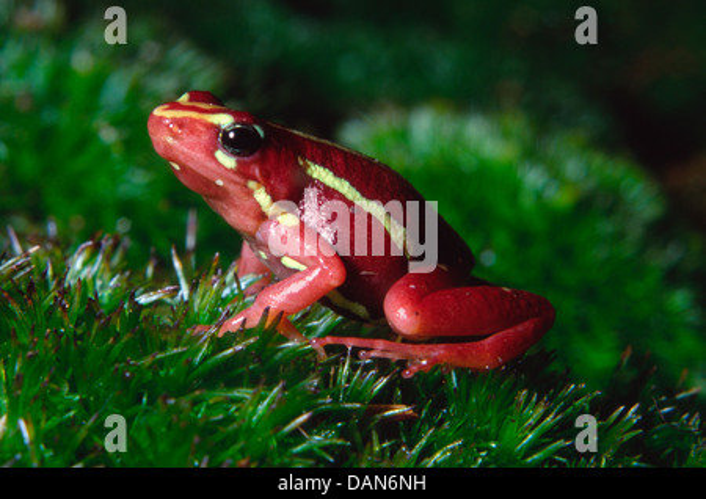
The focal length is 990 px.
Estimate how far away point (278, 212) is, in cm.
5.7
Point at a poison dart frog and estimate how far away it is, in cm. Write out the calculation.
Location: (342, 242)
Edge pixels: (151, 116), (518, 355)
Apparent size = sqrt((518 - 151)**2 + (355 - 116)**2) = 438 px
Physical size ~ 2.5 cm
Depth = focal length * physical size / apparent size = 990 * 2.5 / 438 = 5.7 cm
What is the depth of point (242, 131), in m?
0.055
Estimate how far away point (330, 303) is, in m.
0.057
